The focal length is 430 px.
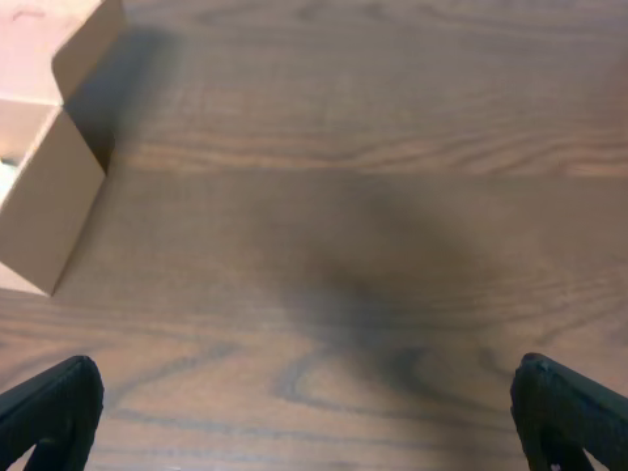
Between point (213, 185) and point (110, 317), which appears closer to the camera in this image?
point (110, 317)

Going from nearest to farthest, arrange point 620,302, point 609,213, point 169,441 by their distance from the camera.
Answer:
point 169,441
point 620,302
point 609,213

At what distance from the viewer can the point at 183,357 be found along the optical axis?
1.141 feet

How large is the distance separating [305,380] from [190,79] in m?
0.364

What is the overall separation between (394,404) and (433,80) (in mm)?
373

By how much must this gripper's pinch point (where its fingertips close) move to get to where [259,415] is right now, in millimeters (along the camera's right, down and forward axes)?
(-40, 106, 236)

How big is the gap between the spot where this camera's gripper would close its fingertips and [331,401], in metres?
0.264

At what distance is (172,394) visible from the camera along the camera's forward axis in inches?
13.16

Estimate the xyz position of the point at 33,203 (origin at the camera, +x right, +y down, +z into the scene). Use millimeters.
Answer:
(-218, -25, 321)

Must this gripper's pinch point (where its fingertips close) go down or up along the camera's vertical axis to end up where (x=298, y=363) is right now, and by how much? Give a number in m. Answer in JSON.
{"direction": "down", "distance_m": 0.071}

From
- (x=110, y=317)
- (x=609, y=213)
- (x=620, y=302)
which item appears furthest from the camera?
(x=609, y=213)

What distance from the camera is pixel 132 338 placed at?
13.89 inches

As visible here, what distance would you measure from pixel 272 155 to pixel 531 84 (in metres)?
0.329

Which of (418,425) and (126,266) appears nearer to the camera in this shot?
(418,425)

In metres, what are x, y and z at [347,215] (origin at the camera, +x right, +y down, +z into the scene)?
(0.032, -0.020, 0.419)

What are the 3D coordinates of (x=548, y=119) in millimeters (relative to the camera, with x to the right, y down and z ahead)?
(269, -133, 490)

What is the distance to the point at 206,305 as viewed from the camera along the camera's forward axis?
36.9cm

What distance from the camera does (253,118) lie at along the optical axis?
470 mm

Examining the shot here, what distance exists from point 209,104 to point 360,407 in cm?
35.4

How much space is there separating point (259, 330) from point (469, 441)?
187mm

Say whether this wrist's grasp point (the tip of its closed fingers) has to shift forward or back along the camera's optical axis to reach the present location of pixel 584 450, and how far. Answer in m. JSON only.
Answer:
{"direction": "back", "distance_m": 0.018}

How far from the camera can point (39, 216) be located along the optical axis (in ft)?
1.083

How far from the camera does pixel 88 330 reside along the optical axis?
353 millimetres

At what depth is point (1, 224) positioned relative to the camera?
0.290 metres

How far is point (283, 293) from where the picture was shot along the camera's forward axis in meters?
0.378

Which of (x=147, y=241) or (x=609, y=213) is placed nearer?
(x=147, y=241)

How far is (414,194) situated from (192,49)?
325mm
